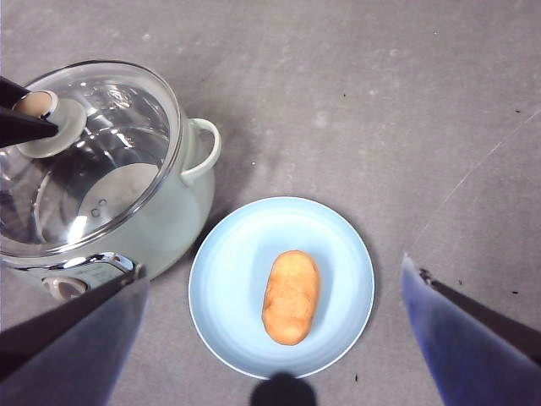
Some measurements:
(1) My hand camera: how far up or down to the potato from my aim? A rough figure will do. Reply in plain English.
Solution: In the tool frame, the up-or-down offset from the tool line to the potato is 0.14 m down.
(2) How far do I shift left or right to line up with the plate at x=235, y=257? A rough figure will do. Reply in plain English.
Solution: I need to move sideways to line up with the plate, and the move is 0.05 m left.
(3) How far does the lid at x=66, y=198 sit from the gripper fingertips? A rough figure will do. Reply in plain English.
Solution: Measured from the fingertips, the lid is 0.45 m away.
(4) How far forward, along the gripper's axis, is the plate from the tips of the jaws? A rough figure will do. Reply in plain English.
Solution: The fingertips would draw even with the plate after a forward move of 0.28 m.
(5) Tell me whether the potato is left or right of the end effector. Reply in plain English.
Solution: The potato lies to the gripper's right.
(6) Find the depth of the potato. A rough figure will do. Reply in plain English.
Solution: From the lens, the potato is about 0.37 m away.
